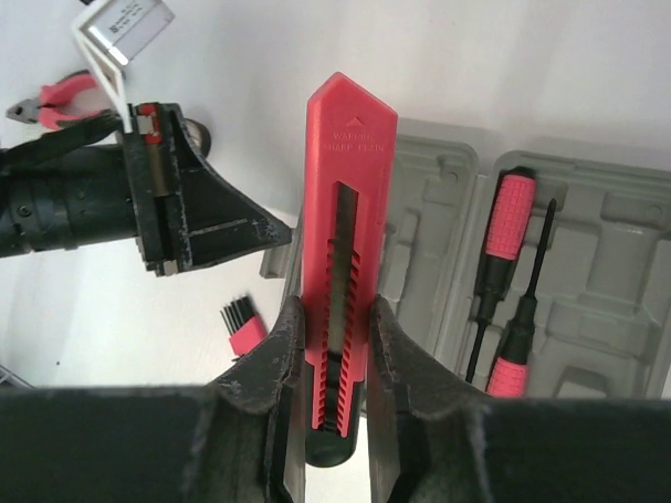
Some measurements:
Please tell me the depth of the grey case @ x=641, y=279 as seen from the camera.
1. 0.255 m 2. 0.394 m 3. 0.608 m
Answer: 1.
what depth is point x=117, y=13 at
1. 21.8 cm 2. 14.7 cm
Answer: 1.
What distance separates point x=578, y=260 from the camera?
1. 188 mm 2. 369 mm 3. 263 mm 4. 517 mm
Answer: 3.
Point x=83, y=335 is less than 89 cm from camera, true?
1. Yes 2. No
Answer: 1.
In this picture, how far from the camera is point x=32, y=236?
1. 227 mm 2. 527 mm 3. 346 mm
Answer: 1.
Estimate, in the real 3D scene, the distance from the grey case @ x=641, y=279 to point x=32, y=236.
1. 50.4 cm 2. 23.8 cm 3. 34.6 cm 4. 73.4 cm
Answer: 3.
